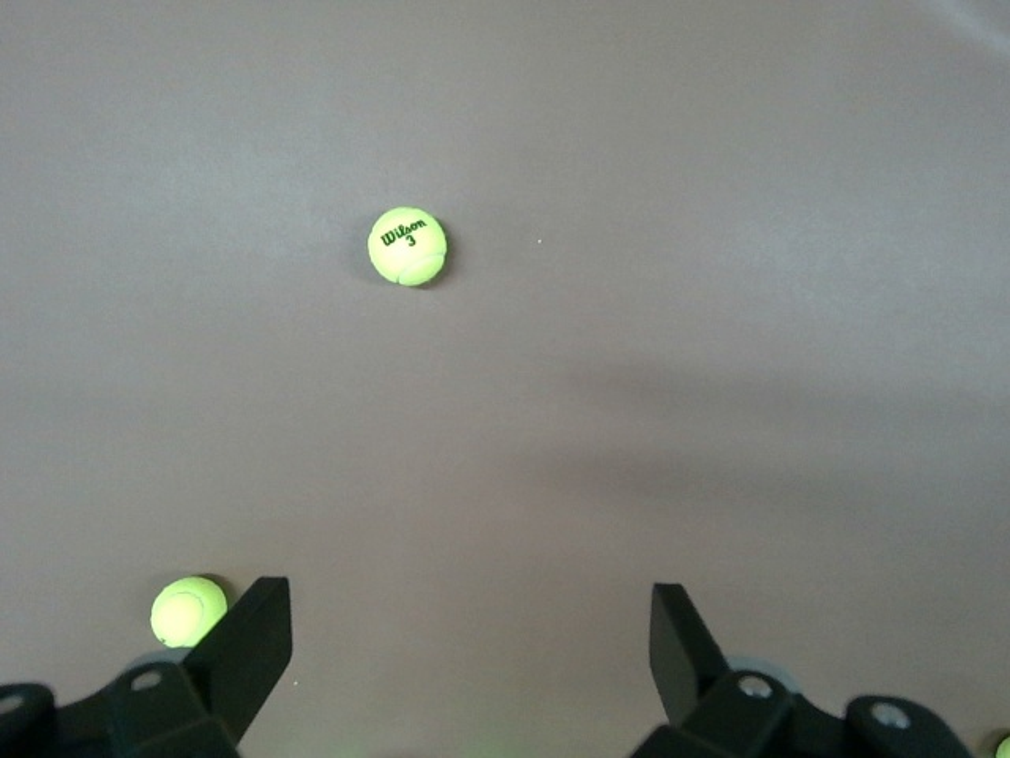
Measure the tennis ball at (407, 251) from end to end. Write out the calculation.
Real size ≈ 6.6 cm
Edges: (407, 207), (407, 285)
Size in pixels = 285 - 207 = 78 px
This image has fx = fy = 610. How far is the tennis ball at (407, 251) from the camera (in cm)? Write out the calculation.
Depth = focal length * real size / size in pixels = 610 * 6.6 / 78 = 51.6 cm
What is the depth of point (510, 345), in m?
0.600
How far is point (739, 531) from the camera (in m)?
0.640
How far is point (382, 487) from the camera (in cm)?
62.0
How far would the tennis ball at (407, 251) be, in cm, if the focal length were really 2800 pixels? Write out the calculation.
Depth = focal length * real size / size in pixels = 2800 * 6.6 / 78 = 236.9 cm
